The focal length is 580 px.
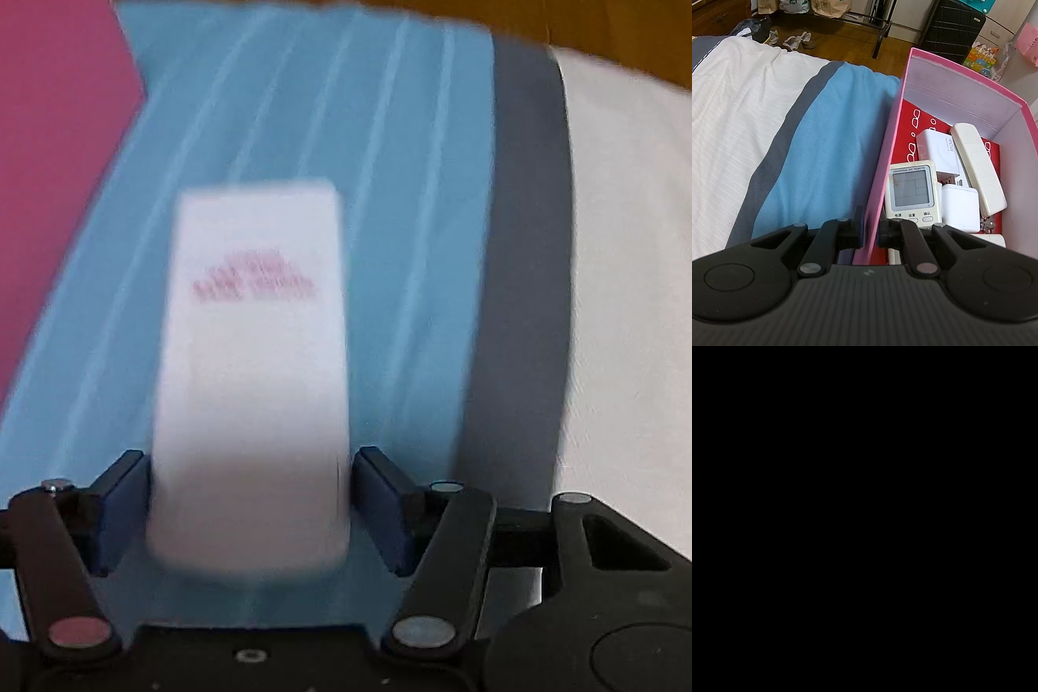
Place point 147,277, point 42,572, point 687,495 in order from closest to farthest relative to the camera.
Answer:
point 42,572, point 687,495, point 147,277

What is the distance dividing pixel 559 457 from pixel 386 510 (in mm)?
99

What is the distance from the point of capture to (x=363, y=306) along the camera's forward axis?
207 mm

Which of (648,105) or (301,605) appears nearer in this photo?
(301,605)

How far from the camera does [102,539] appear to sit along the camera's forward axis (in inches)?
3.74

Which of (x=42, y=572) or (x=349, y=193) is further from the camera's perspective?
(x=349, y=193)

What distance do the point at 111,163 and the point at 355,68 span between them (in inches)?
4.79

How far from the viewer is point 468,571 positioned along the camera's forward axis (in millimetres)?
72

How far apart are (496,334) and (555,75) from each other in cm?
15.3

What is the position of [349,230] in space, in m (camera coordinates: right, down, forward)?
(0.002, -0.043, 0.218)

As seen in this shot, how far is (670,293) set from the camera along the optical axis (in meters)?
0.211

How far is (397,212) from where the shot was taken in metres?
0.222

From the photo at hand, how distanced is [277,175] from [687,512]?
0.665 ft

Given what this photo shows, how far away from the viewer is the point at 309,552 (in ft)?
0.458

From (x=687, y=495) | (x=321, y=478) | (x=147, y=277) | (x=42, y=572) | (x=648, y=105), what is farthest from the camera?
(x=648, y=105)

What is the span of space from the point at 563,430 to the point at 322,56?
201mm

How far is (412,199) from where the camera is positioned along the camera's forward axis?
225 millimetres

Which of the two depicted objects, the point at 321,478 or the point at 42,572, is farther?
the point at 321,478

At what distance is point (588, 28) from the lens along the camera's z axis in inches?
35.44

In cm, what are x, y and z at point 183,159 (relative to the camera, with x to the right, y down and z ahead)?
(-6.7, -7.9, 23.2)

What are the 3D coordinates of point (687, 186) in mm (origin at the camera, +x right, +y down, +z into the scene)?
(164, -72, 235)

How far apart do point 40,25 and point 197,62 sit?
11.1 centimetres

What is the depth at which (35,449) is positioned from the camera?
186 mm
